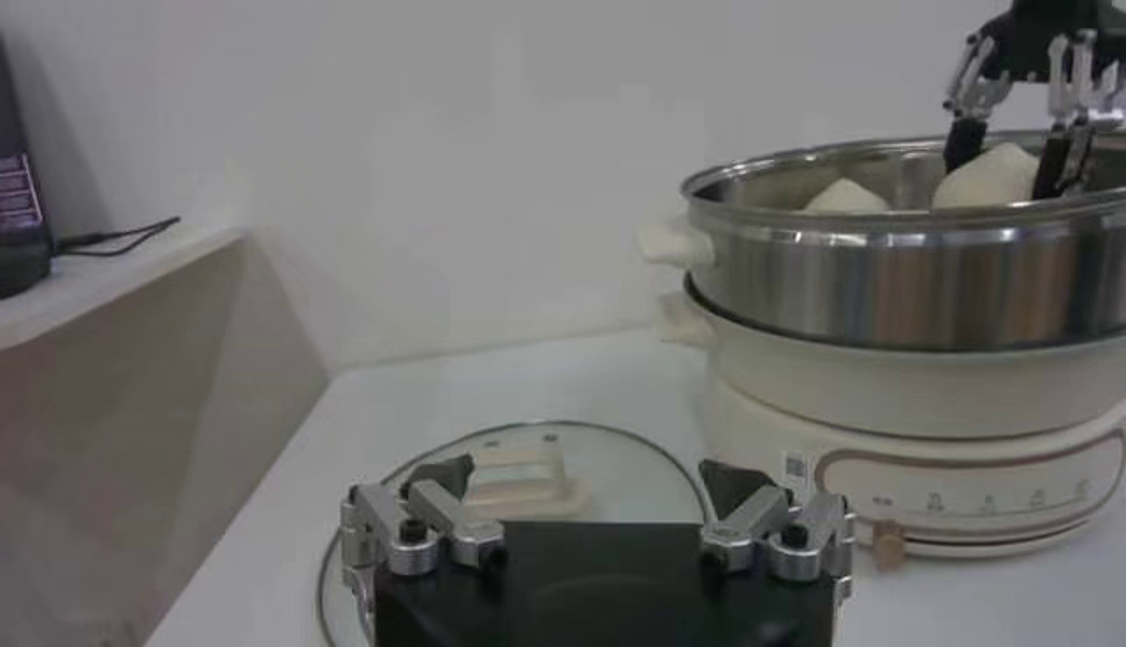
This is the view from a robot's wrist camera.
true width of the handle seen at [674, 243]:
4.7 cm.
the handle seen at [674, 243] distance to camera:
38.8 cm.
